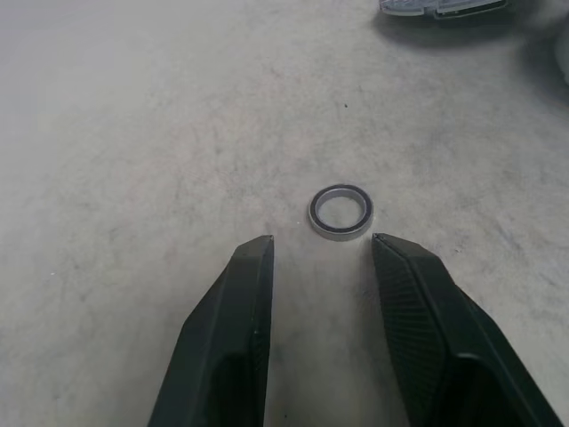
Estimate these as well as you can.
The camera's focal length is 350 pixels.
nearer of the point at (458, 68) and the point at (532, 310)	The point at (532, 310).
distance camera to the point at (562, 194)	0.10 m.
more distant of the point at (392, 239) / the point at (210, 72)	The point at (210, 72).
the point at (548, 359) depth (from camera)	0.08 m.
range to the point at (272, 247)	0.10 m.
